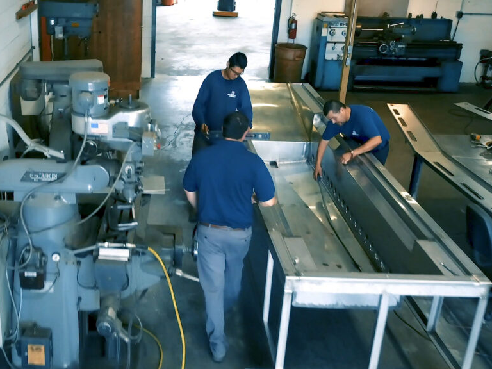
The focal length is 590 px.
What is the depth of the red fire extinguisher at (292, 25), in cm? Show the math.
Opposite edges: (292, 14), (291, 39)
Real span ≈ 37.5 cm
Span in the image = sqrt((292 - 291)^2 + (39 - 14)^2) = 25 px
Depth = focal length * real span / span in the image = 590 * 37.5 / 25 = 885.0 cm
